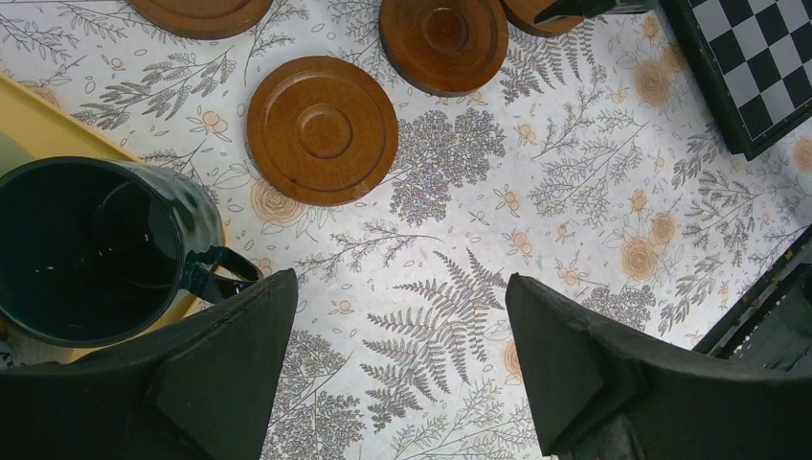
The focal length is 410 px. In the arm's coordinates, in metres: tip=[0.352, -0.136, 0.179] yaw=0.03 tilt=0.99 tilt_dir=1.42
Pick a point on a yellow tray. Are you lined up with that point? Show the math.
Yellow tray: pixel (38, 119)
Going straight down, the gripper lands at: (345, 279)
Offset right in the image ≈ -0.196 m
Offset up in the image ≈ 0.101 m
Image right, in the arm's axes = (cos(yaw), sin(yaw)) = (cos(0.03), sin(0.03)) = (1.000, 0.030)
Image up, in the arm's axes = (-sin(yaw), cos(yaw)) = (-0.030, 1.000)
Move = offset right · image right + offset up · image up = -0.196 · (1.000, 0.030) + 0.101 · (-0.030, 1.000) = (-0.199, 0.095) m
Goal = tip + move = (0.352, -0.136) + (-0.199, 0.095) = (0.153, -0.041) m
Distance to move = √((-0.199)² + 0.095²) = 0.221 m
Lined up (within 0.02 m)? 0.221 ≥ 0.02, so no
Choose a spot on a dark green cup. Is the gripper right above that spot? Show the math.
Dark green cup: pixel (87, 249)
Going straight down, the gripper lands at: (345, 279)
Offset right in the image ≈ -0.156 m
Offset up in the image ≈ 0.018 m
Image right, in the arm's axes = (cos(yaw), sin(yaw)) = (cos(0.03), sin(0.03)) = (1.000, 0.030)
Image up, in the arm's axes = (-sin(yaw), cos(yaw)) = (-0.030, 1.000)
Move = offset right · image right + offset up · image up = -0.156 · (1.000, 0.030) + 0.018 · (-0.030, 1.000) = (-0.157, 0.013) m
Goal = tip + move = (0.352, -0.136) + (-0.157, 0.013) = (0.195, -0.123) m
Distance to move = √((-0.157)² + 0.013²) = 0.158 m
Lined up (within 0.02 m)? 0.158 ≥ 0.02, so no
